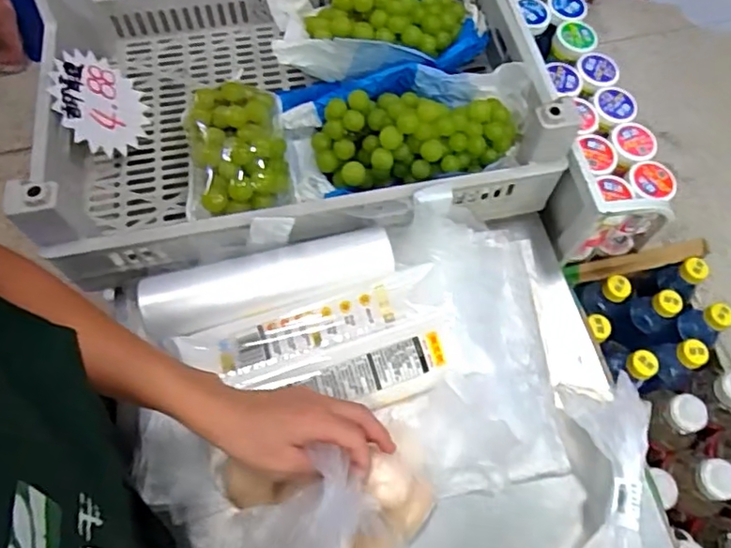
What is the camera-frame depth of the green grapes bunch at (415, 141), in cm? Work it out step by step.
Edges: (312, 147), (514, 116)
Physical size across the view ≈ 23.5 cm
Apparent size = √((514 − 312)² + (147 − 116)²) = 204 px
Focal length ≈ 590 px
Depth = focal length × physical size / apparent size = 590 × 23.5 / 204 = 68.0 cm
